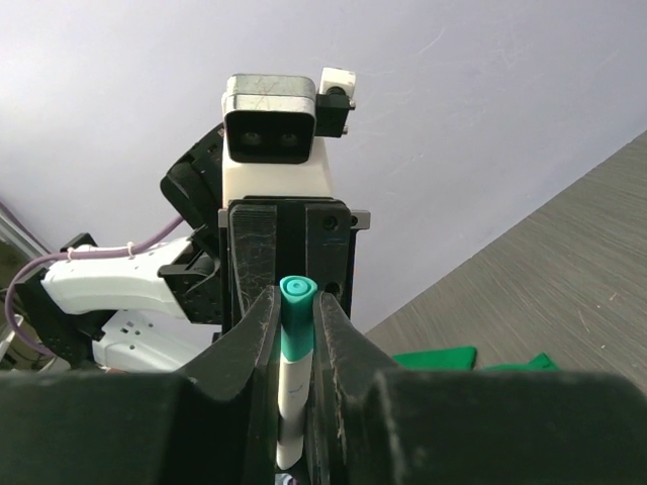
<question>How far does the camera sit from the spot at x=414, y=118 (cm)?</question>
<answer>69.7cm</answer>
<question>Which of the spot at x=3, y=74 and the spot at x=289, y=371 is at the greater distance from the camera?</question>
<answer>The spot at x=3, y=74</answer>
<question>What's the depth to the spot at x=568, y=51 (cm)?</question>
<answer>67.2cm</answer>
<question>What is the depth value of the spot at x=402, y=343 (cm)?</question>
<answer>65.7cm</answer>
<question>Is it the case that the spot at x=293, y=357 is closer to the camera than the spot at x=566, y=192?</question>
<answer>Yes</answer>
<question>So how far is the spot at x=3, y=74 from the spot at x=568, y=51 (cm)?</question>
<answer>86.0cm</answer>
